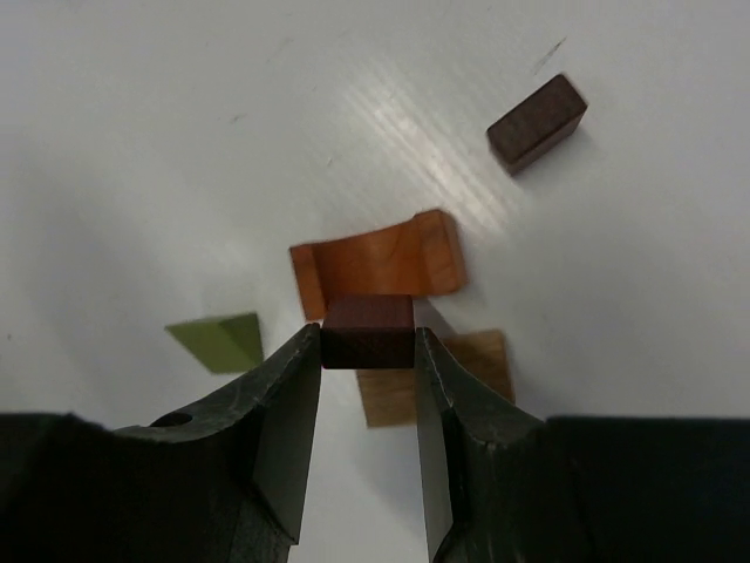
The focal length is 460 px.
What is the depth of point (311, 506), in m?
0.21
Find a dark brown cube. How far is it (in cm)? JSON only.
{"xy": [547, 116], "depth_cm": 14.3}
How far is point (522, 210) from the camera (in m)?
0.17
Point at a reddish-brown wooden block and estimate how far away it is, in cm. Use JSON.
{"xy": [413, 257], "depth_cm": 17.1}
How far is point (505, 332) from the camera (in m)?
0.18
